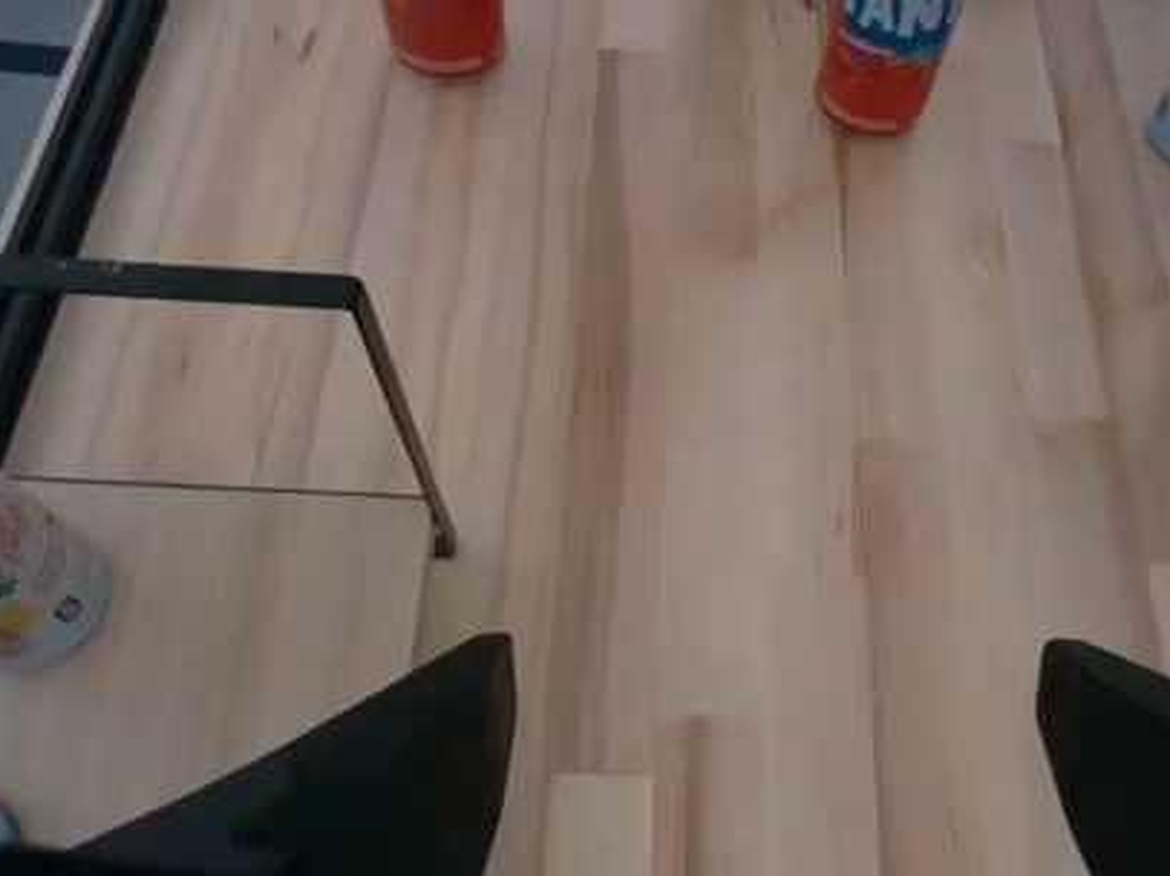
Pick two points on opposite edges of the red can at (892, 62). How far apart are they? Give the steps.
Physical size: about 6.1 cm
Edges: (824, 50), (934, 70)
Apparent size = sqrt((934 - 824)^2 + (70 - 50)^2) = 112 px
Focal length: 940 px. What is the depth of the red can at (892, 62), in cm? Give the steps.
Depth = focal length * physical size / apparent size = 940 * 6.1 / 112 = 51.2 cm
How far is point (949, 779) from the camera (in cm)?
39.6
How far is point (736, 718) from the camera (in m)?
0.397
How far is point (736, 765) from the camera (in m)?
0.390
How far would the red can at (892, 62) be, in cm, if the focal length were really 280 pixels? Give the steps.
Depth = focal length * physical size / apparent size = 280 * 6.1 / 112 = 15.2 cm
